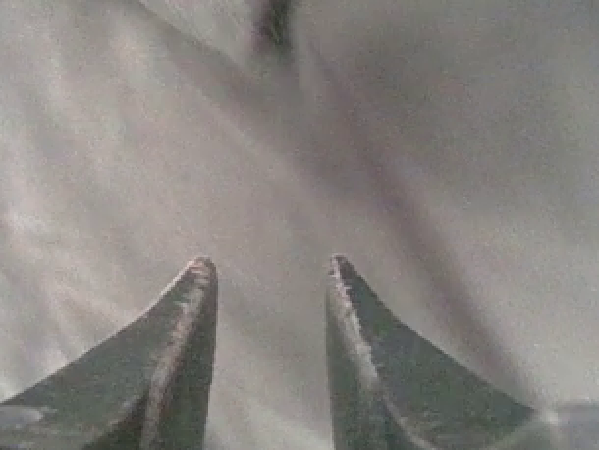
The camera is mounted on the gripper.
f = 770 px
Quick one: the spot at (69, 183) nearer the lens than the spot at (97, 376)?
No.
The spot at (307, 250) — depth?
21.4 centimetres.
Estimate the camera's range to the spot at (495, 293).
20.1 centimetres.
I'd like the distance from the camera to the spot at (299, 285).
22.0 centimetres.
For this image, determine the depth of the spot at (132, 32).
20.3 centimetres.
